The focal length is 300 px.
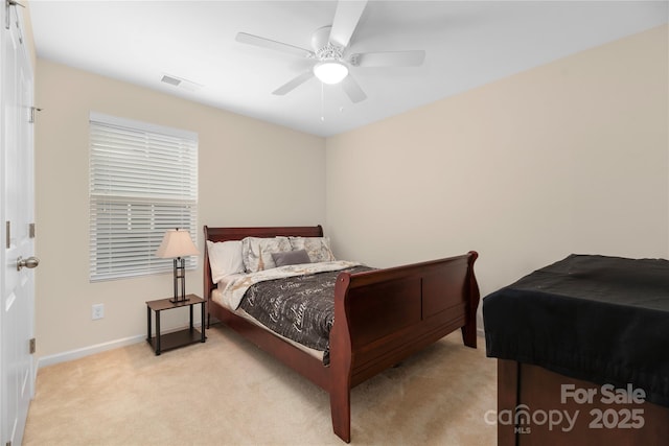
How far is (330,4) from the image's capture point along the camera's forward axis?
1.88m

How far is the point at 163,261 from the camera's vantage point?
3.13 metres

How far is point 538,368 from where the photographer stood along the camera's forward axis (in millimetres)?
710

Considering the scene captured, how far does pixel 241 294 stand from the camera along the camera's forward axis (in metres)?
2.69

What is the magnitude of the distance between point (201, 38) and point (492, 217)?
2.94 meters

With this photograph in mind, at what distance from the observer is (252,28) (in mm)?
2121

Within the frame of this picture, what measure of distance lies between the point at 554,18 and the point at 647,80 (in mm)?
876

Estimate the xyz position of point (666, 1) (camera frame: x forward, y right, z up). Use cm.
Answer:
(190, 209, 139)

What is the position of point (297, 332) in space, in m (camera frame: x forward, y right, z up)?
(2.02, -0.25, -0.74)

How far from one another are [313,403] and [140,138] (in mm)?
2888

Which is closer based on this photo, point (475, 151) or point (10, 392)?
point (10, 392)

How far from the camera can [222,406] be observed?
1.95 m

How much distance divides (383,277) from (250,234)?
7.57 ft

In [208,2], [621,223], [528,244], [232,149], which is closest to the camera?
[208,2]

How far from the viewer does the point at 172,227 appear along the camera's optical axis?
3.21 metres

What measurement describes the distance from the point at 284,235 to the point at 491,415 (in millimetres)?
2947

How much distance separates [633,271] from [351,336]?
49.8 inches

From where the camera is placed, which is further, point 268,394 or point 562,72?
point 562,72

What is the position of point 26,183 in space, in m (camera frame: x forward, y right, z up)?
(1.87, -1.90, 0.25)

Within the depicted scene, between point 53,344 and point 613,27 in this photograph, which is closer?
point 613,27

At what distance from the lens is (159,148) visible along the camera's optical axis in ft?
10.2

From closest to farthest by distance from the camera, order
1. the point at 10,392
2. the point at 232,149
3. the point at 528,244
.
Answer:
the point at 10,392, the point at 528,244, the point at 232,149

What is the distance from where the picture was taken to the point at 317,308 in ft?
6.52
